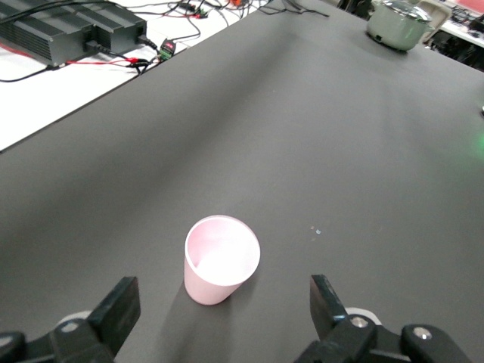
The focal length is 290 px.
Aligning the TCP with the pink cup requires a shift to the left.
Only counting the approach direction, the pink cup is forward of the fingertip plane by 178 millimeters.
